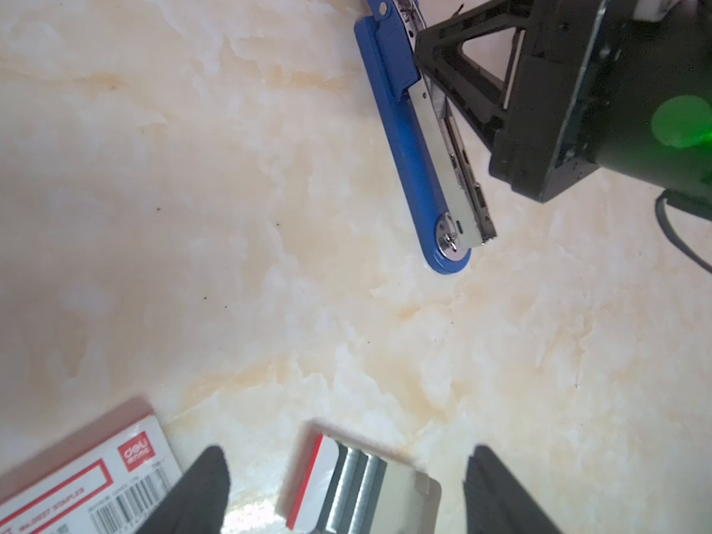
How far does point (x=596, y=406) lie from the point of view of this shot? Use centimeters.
Point (x=596, y=406) sits about 32.5 centimeters away.
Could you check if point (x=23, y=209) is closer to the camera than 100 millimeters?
No.
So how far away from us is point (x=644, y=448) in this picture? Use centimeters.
Point (x=644, y=448) sits about 35.6 centimeters away.
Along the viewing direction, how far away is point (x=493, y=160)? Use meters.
Point (x=493, y=160) sits about 0.158 meters away.
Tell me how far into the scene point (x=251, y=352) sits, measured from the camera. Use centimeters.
About 18.5 centimeters from the camera.
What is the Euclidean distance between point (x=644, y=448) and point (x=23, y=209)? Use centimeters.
Estimated: 45.8 centimeters.
